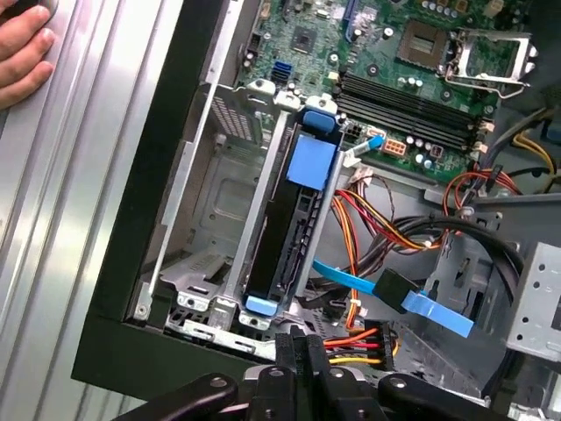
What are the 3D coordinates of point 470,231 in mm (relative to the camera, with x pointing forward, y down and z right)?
(271, 13, 149)

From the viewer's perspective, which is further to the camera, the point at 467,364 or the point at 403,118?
the point at 403,118

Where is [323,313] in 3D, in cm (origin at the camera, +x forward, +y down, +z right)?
(28.5, 8.1, 3.5)

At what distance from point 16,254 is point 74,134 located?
13.4 centimetres

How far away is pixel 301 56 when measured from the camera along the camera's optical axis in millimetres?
328

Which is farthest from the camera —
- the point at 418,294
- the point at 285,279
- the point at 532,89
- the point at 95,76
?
the point at 95,76

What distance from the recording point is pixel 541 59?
301mm

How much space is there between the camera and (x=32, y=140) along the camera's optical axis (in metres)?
0.341

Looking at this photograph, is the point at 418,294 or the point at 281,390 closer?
the point at 281,390

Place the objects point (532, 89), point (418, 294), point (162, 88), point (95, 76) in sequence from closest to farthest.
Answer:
point (418, 294), point (162, 88), point (532, 89), point (95, 76)

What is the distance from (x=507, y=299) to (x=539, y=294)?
5.2 cm

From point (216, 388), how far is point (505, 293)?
22.4 centimetres

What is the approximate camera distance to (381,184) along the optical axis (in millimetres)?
342

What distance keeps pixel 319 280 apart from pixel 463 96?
0.228 meters

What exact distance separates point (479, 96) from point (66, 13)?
1.348ft

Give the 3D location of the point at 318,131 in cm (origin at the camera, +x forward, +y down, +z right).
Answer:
(19.4, -4.7, 2.1)

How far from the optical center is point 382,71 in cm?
33.0

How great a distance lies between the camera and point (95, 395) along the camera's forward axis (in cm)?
34.8

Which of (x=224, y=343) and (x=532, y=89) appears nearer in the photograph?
(x=224, y=343)

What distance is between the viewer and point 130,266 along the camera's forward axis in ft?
0.563

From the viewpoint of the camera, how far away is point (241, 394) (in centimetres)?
10.3

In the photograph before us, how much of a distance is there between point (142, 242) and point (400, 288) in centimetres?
12.3

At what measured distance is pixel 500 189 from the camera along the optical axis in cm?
30.1
